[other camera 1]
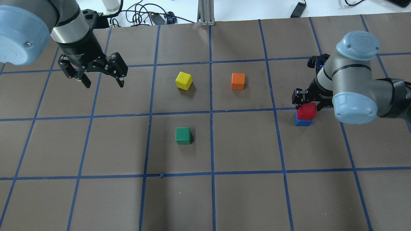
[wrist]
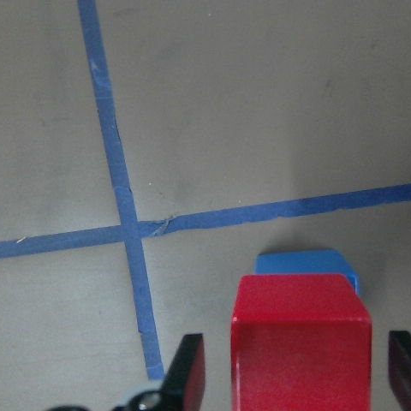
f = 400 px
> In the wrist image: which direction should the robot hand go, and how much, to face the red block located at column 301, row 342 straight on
1mm right and 11mm up.
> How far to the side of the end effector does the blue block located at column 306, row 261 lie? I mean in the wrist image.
10mm right.
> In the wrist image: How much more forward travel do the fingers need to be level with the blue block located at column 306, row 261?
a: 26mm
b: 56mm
b
